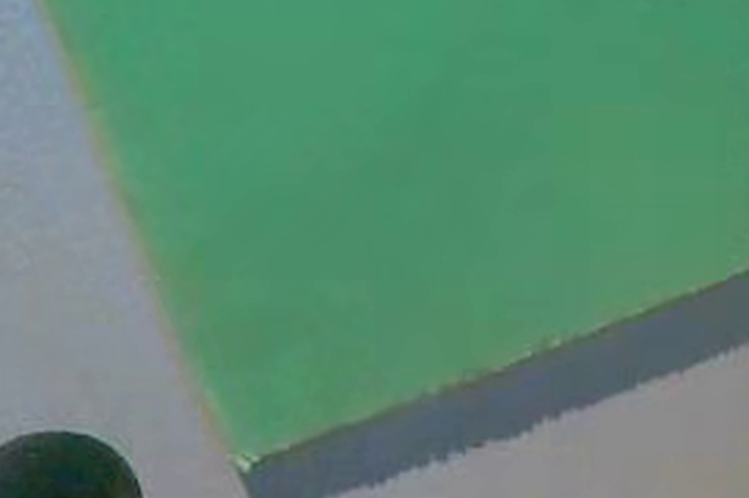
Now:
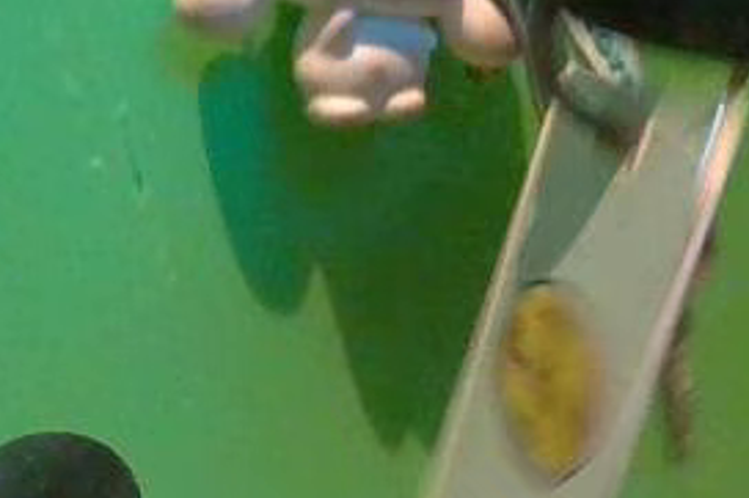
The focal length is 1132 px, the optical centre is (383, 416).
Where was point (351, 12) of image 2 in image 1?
out of view
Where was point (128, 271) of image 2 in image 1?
out of view
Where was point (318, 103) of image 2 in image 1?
out of view
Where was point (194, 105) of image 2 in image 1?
out of view
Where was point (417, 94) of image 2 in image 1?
out of view
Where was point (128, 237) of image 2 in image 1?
out of view
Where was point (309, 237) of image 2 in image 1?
out of view
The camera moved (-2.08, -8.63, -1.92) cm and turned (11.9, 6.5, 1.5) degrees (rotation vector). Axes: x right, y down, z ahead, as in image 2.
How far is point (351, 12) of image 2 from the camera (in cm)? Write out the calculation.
Same point in image 1: out of view, so can't triangulate
Depth by eye: about 17.7 cm
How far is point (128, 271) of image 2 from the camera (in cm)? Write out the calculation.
Same point in image 1: out of view, so can't triangulate
Depth by eye: about 20.3 cm
